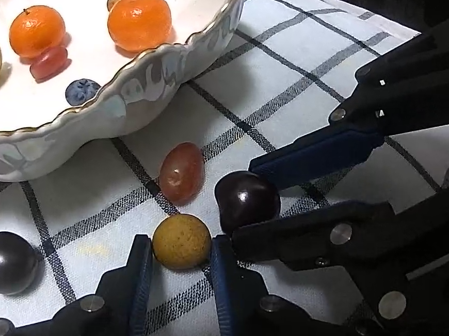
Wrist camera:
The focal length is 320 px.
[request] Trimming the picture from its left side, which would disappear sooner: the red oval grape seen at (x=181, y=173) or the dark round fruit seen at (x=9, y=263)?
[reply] the dark round fruit
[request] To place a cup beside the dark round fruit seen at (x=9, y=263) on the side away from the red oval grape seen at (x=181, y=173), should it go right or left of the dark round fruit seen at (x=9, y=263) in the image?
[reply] left
